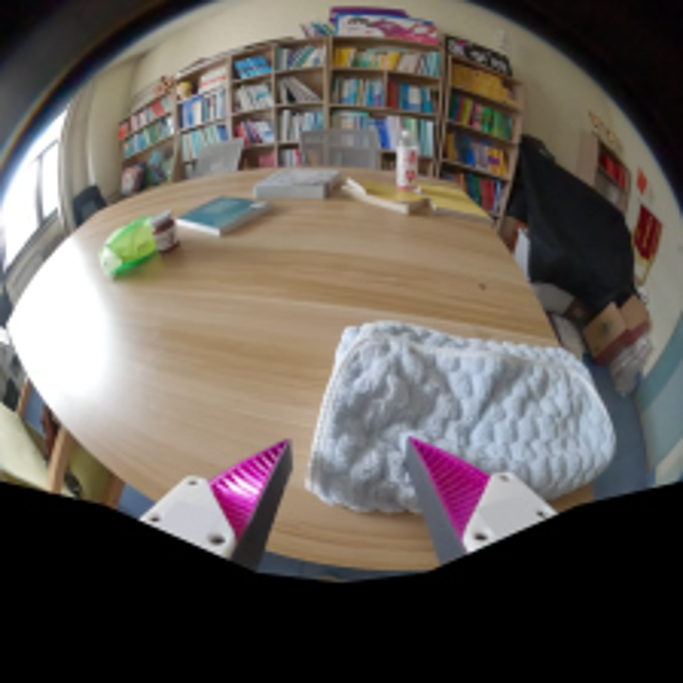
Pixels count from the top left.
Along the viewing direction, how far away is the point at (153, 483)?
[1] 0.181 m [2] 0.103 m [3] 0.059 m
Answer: 1
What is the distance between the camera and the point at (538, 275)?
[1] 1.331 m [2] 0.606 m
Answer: 1
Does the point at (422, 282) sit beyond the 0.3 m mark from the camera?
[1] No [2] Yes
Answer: 2
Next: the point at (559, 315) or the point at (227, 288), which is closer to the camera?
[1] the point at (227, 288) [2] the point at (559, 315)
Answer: 1
